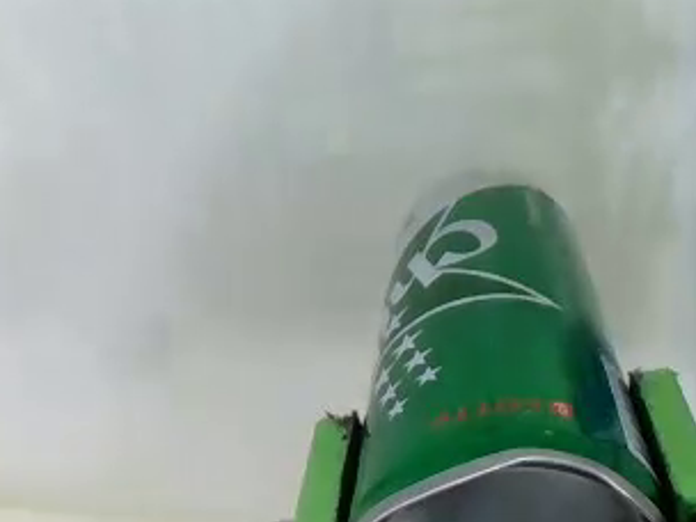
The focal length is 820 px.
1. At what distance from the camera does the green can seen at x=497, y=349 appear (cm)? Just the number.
13.0
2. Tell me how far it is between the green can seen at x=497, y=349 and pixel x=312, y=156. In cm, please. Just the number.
12.7
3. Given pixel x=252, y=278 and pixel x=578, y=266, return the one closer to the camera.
pixel x=578, y=266
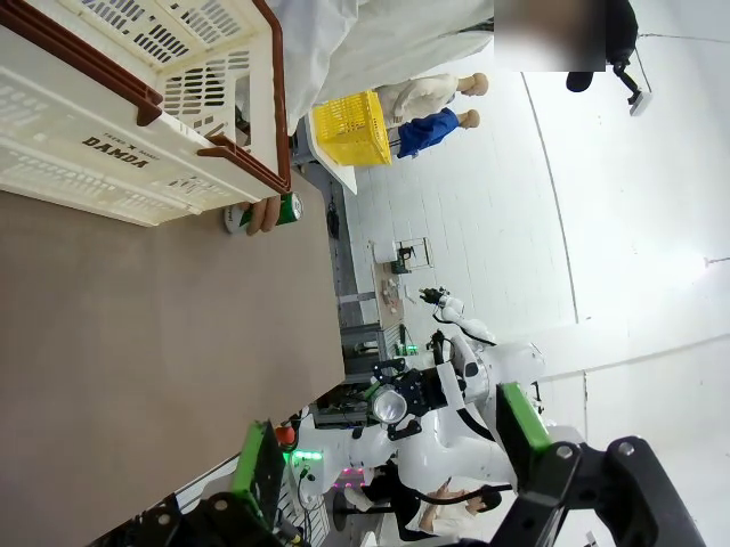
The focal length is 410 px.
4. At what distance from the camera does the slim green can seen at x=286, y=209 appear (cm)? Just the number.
67.2
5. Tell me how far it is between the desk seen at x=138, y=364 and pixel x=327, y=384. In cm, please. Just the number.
69.3
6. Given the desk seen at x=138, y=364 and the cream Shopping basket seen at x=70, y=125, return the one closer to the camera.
cream Shopping basket
